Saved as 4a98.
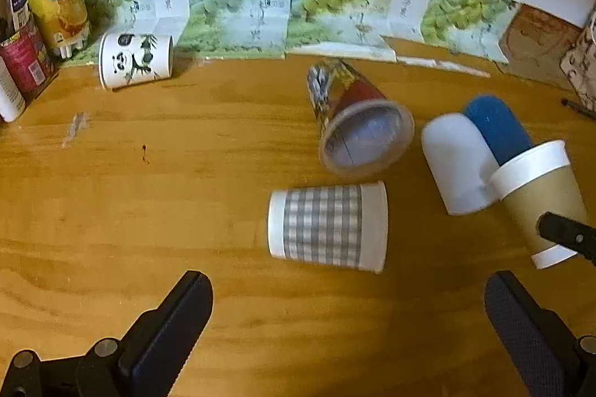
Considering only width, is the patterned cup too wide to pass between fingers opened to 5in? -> No.
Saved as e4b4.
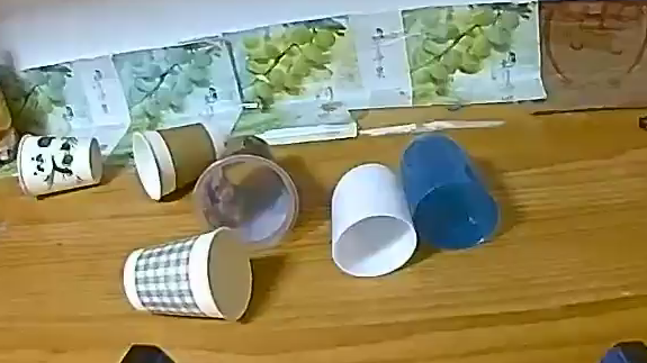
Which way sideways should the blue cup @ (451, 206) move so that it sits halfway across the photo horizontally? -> left
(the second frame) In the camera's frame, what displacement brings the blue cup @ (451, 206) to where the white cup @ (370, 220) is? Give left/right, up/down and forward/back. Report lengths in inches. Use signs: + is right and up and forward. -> (-2.5, -0.4, -0.8)
